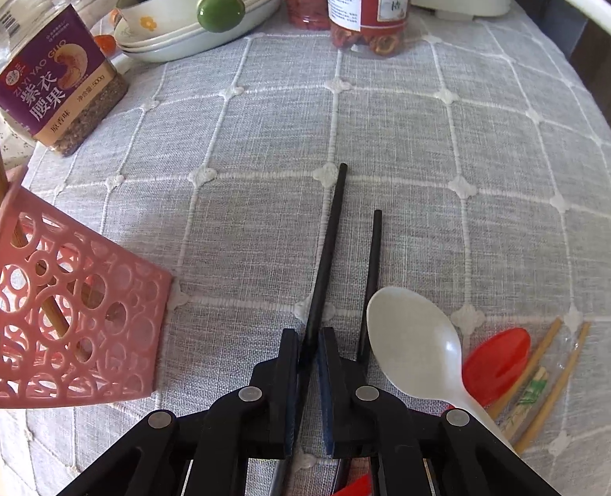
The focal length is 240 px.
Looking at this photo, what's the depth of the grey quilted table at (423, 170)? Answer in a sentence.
Relative to the camera, the grey quilted table at (423, 170) sits at a depth of 145 millimetres.
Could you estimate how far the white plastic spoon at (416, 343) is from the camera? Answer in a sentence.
The white plastic spoon at (416, 343) lies at roughly 115 millimetres from the camera.
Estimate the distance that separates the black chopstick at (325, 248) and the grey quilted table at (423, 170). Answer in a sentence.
The 3D distance between the black chopstick at (325, 248) and the grey quilted table at (423, 170) comes to 71 millimetres.
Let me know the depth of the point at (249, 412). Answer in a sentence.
The depth at the point at (249, 412) is 68 millimetres.
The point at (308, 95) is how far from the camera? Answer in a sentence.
The point at (308, 95) has a depth from the camera of 170 millimetres.
